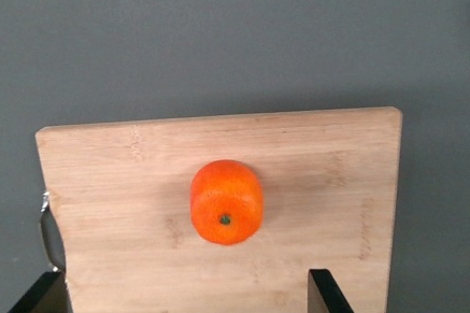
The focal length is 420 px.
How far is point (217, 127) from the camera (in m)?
0.375
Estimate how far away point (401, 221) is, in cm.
41.4
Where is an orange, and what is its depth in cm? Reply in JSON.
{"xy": [227, 197], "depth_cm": 33.7}
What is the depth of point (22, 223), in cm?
42.0
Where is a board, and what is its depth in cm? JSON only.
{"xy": [143, 278], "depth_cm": 42.7}
